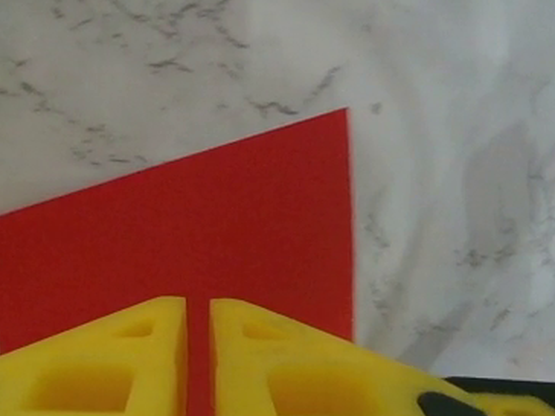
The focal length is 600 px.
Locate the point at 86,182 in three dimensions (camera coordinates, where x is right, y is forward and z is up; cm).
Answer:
(-3.5, 10.6, 0.5)

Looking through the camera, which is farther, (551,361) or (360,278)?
(551,361)

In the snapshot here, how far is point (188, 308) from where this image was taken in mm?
131

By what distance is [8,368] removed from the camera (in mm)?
66

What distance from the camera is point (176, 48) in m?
0.113

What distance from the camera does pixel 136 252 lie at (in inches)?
4.61

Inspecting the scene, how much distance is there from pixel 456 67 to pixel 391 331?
8.4cm

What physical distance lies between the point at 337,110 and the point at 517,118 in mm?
104

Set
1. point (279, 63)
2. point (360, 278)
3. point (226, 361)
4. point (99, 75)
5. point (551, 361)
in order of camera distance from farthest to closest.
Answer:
point (551, 361), point (360, 278), point (279, 63), point (99, 75), point (226, 361)

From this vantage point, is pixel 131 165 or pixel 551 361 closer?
pixel 131 165

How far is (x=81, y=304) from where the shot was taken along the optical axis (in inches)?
4.35

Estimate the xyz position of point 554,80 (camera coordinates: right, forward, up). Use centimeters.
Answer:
(10.7, 24.4, 5.1)

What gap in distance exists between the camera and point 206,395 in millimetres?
141

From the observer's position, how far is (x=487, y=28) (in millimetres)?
199

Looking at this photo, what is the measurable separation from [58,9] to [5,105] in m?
0.019

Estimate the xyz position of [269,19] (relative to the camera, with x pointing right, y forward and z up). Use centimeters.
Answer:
(-0.2, 12.9, 4.2)

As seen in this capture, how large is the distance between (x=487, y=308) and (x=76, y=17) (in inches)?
7.77

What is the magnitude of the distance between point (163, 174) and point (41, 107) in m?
0.030

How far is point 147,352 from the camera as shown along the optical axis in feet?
0.237

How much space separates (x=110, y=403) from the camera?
72mm

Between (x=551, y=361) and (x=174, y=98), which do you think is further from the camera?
(x=551, y=361)

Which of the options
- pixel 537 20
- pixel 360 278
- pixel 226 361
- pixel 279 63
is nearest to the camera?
pixel 226 361

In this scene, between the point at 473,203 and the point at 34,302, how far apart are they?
15.9 cm
